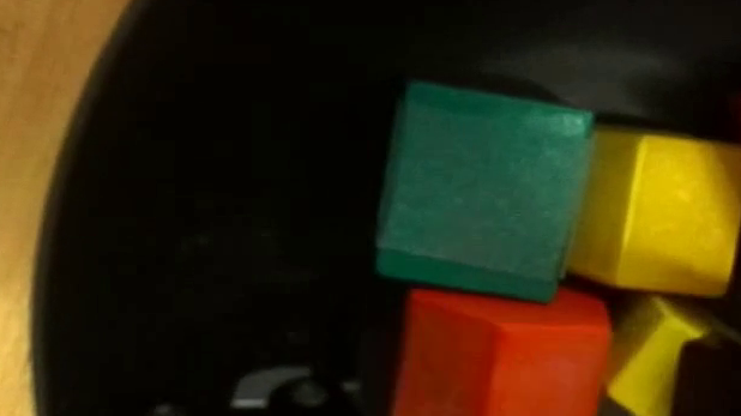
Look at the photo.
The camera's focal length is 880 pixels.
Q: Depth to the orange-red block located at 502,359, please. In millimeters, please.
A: Depth: 147 mm.
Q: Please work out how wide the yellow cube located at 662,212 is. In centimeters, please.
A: About 3 cm, judging by the image.
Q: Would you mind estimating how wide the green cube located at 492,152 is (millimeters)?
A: Approximately 34 mm.
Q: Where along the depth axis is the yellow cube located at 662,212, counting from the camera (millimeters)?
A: Close to 155 mm.
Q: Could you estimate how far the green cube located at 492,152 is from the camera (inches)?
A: About 6 in.
